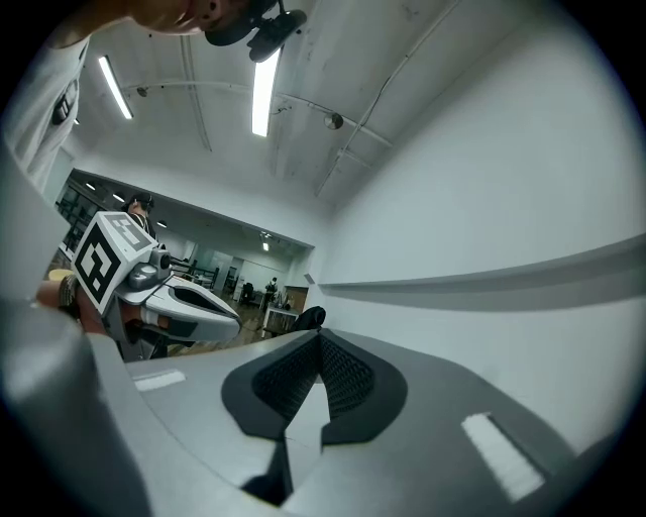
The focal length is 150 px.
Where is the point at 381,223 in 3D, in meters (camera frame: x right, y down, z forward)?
(0.516, -0.299, 1.337)

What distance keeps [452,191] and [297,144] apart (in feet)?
7.226

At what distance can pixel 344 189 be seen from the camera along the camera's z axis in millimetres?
2615

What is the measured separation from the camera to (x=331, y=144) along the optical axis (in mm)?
1873

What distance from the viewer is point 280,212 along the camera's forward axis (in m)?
2.651

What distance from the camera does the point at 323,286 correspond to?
2.489 m

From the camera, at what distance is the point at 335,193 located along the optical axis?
2.787 m

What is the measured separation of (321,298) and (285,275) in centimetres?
322.3

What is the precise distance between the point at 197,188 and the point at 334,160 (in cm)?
246.7

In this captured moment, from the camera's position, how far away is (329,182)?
2.528 meters

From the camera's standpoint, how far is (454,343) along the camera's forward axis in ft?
1.886

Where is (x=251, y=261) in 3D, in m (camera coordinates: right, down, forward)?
(-2.635, 0.182, 5.132)

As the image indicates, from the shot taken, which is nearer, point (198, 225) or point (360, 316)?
point (360, 316)

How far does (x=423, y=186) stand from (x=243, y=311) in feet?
18.086

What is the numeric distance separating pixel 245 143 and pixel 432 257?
3.038 metres

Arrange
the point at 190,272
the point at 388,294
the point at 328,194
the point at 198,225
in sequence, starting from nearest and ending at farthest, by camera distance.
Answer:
the point at 388,294
the point at 328,194
the point at 190,272
the point at 198,225

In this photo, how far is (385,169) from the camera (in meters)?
1.519

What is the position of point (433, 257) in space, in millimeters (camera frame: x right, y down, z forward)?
(593, 11, 728)

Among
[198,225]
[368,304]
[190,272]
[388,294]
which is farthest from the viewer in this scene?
[198,225]

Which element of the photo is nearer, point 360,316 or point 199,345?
point 360,316

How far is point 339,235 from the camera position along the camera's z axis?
7.547 ft

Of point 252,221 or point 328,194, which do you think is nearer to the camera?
point 252,221

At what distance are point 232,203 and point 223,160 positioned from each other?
103.6cm
